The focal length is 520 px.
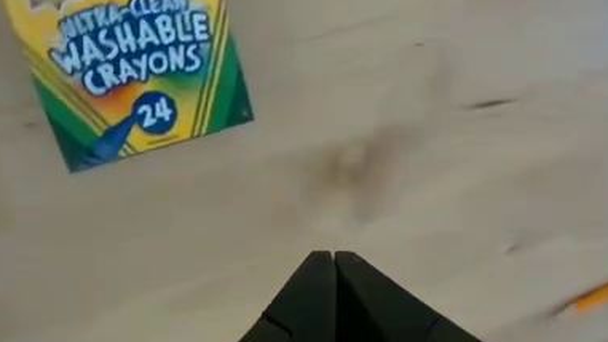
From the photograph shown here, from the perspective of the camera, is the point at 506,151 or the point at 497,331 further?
the point at 497,331

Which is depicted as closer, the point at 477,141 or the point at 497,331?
the point at 477,141

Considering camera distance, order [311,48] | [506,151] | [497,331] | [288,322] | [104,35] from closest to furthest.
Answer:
1. [288,322]
2. [104,35]
3. [311,48]
4. [506,151]
5. [497,331]

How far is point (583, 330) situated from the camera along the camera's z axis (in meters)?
0.342

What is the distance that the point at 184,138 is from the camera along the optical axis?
188 mm

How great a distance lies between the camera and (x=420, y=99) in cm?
25.1

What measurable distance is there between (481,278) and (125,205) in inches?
7.89

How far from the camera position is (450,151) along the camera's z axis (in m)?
0.266

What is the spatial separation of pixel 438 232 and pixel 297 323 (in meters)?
0.219

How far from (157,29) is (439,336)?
14.3 cm

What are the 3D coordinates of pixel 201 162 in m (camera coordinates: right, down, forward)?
(-0.045, -0.004, 0.224)

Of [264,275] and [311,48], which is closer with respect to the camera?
[311,48]

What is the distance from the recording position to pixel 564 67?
0.274 meters

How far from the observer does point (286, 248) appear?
0.250 m

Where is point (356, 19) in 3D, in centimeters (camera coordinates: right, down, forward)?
(2.3, -6.6, 22.9)

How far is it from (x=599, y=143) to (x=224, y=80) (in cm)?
22.4

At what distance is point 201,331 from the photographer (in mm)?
249

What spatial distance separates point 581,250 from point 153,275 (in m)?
0.252

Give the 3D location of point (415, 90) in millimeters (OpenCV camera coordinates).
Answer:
(52, -38, 249)

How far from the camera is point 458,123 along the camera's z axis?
0.262 metres

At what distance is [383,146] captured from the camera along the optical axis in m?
0.252

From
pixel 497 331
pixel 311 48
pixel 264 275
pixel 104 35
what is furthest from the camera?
pixel 497 331

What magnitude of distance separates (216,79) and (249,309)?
0.123 metres
